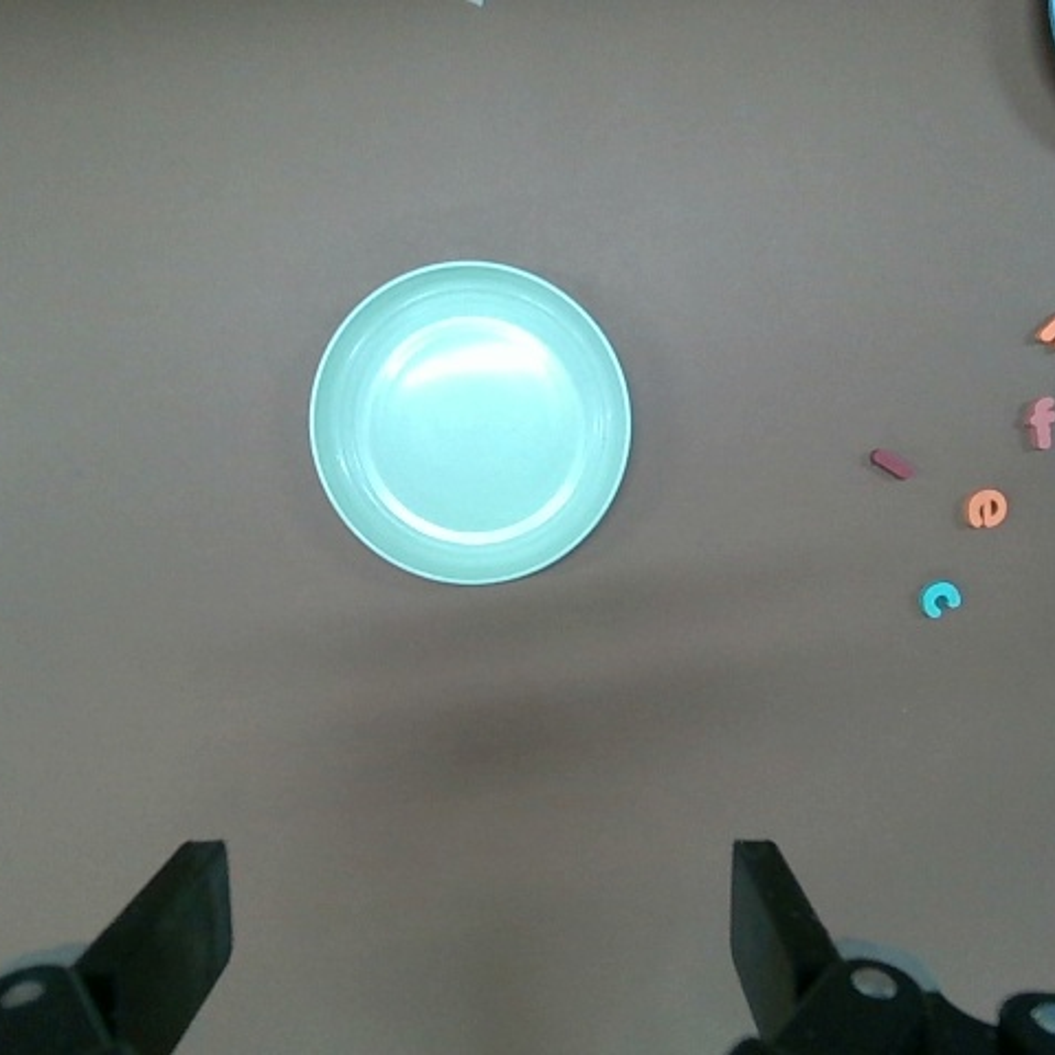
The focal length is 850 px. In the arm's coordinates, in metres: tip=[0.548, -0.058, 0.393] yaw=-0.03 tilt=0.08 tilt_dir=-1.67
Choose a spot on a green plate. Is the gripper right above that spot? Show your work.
Green plate: at (469, 425)
Spot straight below the gripper: (523, 535)
Offset right in the image ≈ -0.033 m
Offset up in the image ≈ 0.070 m
Image right, in the arm's axes = (cos(yaw), sin(yaw)) = (cos(-0.03), sin(-0.03)) = (1.000, -0.030)
Image up, in the arm's axes = (-sin(yaw), cos(yaw)) = (0.030, 1.000)
Move = offset right × image right + offset up × image up = -0.033 × (1.000, -0.030) + 0.070 × (0.030, 1.000) = (-0.031, 0.071) m
New position = tip + move = (0.548, -0.058) + (-0.031, 0.071) = (0.517, 0.013) m
Distance to move = √((-0.031)² + 0.071²) = 0.077 m
Lined up (within 0.02 m)? 0.077 ≥ 0.02, so no
